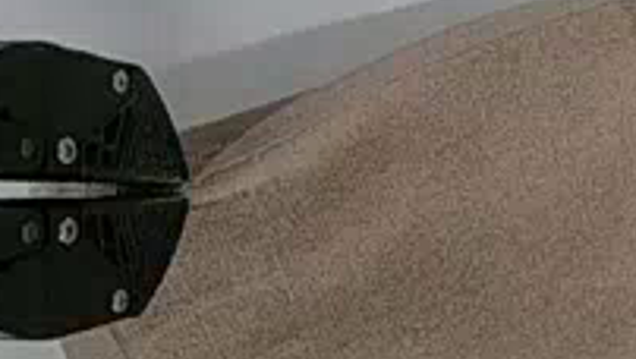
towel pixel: column 558, row 174
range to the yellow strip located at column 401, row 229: Not visible.
